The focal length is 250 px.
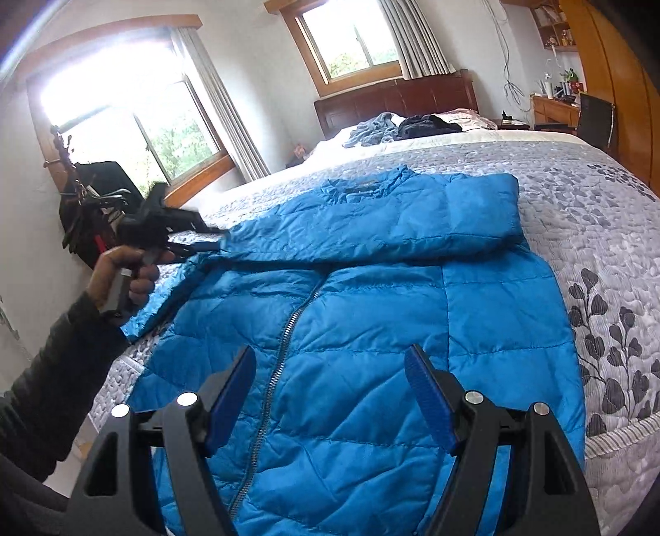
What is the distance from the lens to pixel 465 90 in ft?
5.909

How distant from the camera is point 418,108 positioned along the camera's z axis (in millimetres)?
2152

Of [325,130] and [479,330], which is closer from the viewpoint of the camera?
[479,330]

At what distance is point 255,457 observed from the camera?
0.476 ft

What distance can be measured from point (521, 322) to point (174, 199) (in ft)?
6.705

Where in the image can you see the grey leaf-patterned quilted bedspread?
(597, 230)

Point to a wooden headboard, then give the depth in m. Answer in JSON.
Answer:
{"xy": [395, 98], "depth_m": 2.153}

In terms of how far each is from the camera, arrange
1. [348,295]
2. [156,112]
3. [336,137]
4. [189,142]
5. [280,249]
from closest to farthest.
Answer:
[348,295] → [280,249] → [156,112] → [189,142] → [336,137]

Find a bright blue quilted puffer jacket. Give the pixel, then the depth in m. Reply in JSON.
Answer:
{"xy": [351, 330], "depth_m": 0.189}

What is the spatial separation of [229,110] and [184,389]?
93.07 inches

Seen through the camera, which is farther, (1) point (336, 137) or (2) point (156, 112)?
(1) point (336, 137)

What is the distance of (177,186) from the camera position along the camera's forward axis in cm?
162.7

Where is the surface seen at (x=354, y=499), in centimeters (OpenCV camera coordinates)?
(1.4, 12.0, 10.1)

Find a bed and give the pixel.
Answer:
(578, 198)

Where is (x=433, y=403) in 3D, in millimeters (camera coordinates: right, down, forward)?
(38, 44, 79)

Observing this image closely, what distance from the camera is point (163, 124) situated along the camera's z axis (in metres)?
1.438

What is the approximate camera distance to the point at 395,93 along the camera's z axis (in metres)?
2.113

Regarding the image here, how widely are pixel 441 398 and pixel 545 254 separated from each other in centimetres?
23.1

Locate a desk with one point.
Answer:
(553, 109)

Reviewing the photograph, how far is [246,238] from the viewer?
15.18 inches

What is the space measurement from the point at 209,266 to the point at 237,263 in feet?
0.200

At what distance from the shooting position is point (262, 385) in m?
0.184
